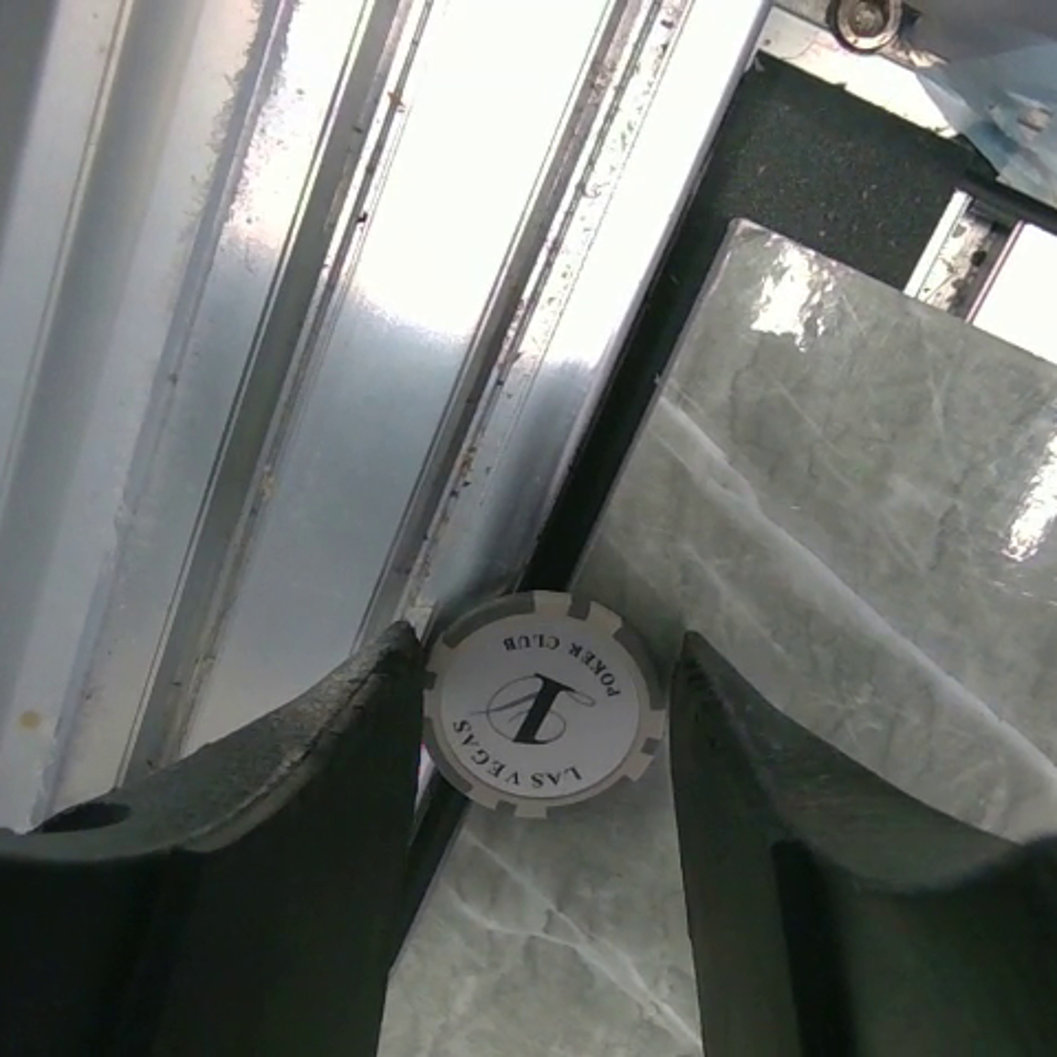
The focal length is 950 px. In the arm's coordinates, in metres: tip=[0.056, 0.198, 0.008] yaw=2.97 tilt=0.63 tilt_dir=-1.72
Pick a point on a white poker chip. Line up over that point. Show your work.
White poker chip: pixel (542, 694)
Where the gripper would land: (550, 645)
Offset right in the picture ≈ -0.002 m
Offset up in the picture ≈ -0.007 m
Picture right, in the arm's axes = (cos(yaw), sin(yaw)) = (cos(2.97), sin(2.97)) = (-0.985, 0.171)
Picture up, in the arm's axes = (-sin(yaw), cos(yaw)) = (-0.171, -0.985)
Move = offset right × picture right + offset up × picture up = -0.002 × (-0.985, 0.171) + (-0.007) × (-0.171, -0.985) = (0.003, 0.007) m
New position = tip + move = (0.056, 0.198) + (0.003, 0.007) = (0.059, 0.205) m
Distance to move = √(0.003² + 0.007²) = 0.008 m
Lined up to begin with (within 0.02 m)? 0.008 < 0.02, so yes
